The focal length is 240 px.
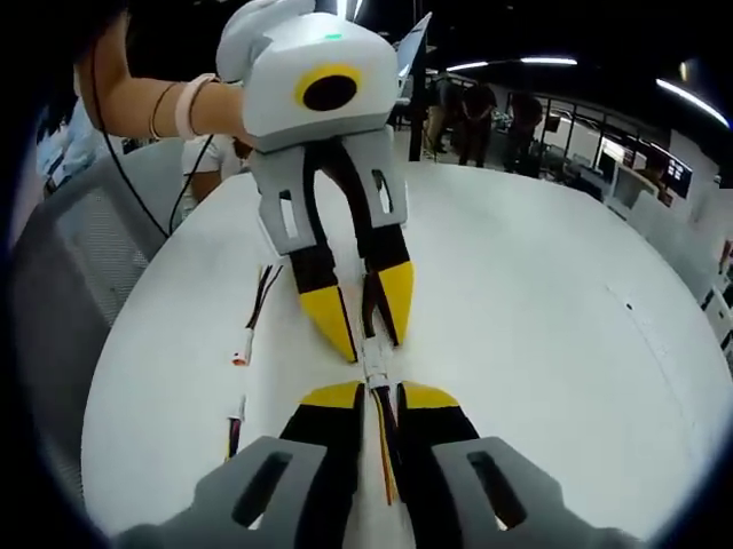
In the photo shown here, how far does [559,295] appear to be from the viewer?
191 millimetres

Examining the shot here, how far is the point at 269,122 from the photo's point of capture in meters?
0.085

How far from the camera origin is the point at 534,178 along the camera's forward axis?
58.7 centimetres

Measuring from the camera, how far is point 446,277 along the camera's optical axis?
20.5 centimetres

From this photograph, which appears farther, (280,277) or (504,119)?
(504,119)

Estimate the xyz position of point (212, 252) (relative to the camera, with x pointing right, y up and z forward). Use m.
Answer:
(-0.179, 0.029, 0.225)

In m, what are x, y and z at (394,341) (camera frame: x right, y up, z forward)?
(0.013, -0.039, 0.146)

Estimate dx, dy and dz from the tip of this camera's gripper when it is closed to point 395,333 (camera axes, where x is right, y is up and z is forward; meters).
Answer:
(0.002, 0.023, 0.012)

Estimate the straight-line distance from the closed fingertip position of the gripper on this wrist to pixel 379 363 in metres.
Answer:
0.011

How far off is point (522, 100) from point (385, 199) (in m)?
4.702

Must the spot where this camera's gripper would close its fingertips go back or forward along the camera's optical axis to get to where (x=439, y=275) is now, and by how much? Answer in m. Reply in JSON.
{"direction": "forward", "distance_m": 0.080}

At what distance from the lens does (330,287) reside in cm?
12.5

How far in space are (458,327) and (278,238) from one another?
131 mm

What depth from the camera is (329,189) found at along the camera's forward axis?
359 millimetres

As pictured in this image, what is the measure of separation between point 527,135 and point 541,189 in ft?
13.050

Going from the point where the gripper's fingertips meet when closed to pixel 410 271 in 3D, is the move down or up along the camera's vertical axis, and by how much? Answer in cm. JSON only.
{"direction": "up", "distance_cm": 5.9}

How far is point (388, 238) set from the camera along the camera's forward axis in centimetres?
13.2

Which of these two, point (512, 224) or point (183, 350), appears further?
point (512, 224)

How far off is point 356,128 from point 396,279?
0.088 m

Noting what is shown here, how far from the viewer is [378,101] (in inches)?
3.61

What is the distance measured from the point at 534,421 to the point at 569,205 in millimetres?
599

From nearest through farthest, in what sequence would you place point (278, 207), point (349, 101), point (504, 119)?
point (349, 101) < point (278, 207) < point (504, 119)

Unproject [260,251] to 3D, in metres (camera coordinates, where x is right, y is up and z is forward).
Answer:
(-0.115, 0.028, 0.226)

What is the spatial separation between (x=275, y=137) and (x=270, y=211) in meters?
0.040

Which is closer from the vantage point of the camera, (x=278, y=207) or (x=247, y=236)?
(x=278, y=207)

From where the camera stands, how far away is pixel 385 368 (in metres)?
0.134

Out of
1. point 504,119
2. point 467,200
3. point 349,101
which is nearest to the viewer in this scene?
point 349,101
